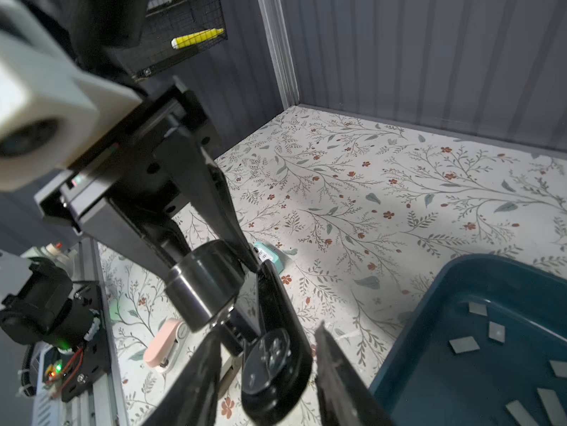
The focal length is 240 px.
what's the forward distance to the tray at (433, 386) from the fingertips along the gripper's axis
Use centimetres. 7.7cm
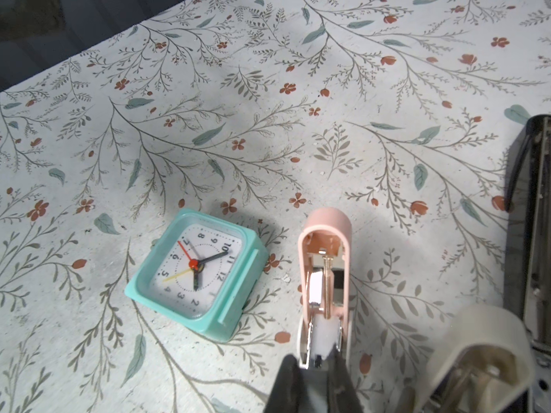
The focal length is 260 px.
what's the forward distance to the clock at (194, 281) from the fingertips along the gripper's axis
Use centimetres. 5.8cm
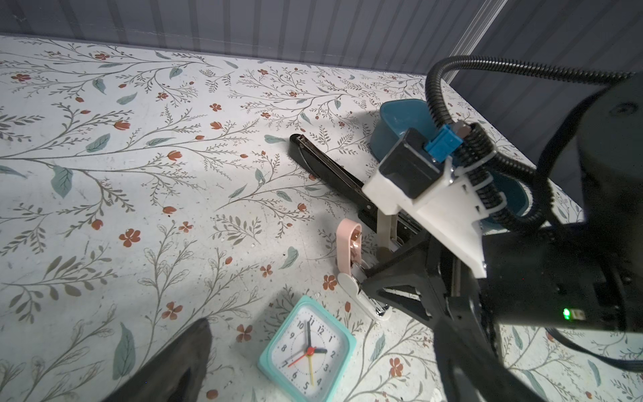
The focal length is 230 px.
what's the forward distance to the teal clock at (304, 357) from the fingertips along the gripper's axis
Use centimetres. 4.8cm
